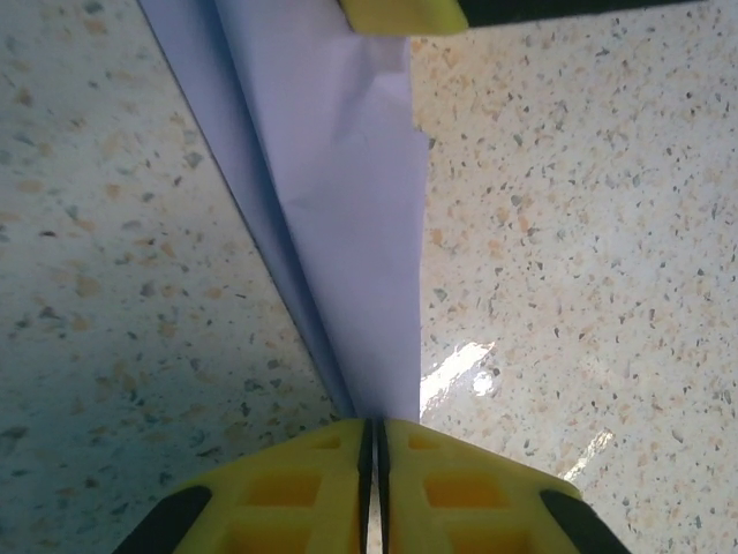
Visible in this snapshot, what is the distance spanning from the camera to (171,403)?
0.285 ft

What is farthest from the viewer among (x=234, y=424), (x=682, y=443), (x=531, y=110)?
(x=682, y=443)

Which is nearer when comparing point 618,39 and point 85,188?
point 85,188

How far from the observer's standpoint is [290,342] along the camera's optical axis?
0.095 m

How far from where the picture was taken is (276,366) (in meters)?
0.094

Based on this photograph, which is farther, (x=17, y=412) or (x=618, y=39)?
(x=618, y=39)

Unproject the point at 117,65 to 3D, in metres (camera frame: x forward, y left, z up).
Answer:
(0.084, 0.047, 0.040)

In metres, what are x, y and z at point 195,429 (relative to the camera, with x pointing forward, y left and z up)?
(0.088, 0.034, -0.030)

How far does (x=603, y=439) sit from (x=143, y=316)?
0.125 m

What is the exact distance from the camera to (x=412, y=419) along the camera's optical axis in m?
0.105

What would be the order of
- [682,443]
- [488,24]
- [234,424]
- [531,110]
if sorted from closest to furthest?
[488,24] → [234,424] → [531,110] → [682,443]

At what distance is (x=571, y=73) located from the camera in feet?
0.408

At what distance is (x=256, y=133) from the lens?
0.092 meters

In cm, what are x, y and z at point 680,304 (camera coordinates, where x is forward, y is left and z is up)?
(14.1, -9.9, -0.9)

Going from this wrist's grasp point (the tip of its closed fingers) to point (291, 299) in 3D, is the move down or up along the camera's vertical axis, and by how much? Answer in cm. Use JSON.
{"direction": "up", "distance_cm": 2.9}

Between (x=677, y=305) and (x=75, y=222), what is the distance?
16.3 cm

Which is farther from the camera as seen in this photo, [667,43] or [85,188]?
[667,43]

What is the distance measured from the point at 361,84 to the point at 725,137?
132 millimetres

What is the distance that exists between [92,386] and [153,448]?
0.016m

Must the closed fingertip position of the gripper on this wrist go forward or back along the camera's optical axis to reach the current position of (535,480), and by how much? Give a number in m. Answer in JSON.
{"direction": "back", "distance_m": 0.029}

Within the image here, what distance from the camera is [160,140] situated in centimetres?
8.6

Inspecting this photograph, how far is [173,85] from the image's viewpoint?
0.087 metres

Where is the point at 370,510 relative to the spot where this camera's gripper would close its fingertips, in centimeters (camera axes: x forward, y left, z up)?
(0.7, 0.1, -1.8)

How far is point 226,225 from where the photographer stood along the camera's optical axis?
9.1 centimetres

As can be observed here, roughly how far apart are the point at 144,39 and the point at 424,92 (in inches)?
2.39

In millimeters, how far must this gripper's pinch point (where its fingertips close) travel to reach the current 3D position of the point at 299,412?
17

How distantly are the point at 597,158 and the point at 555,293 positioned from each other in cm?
4.2
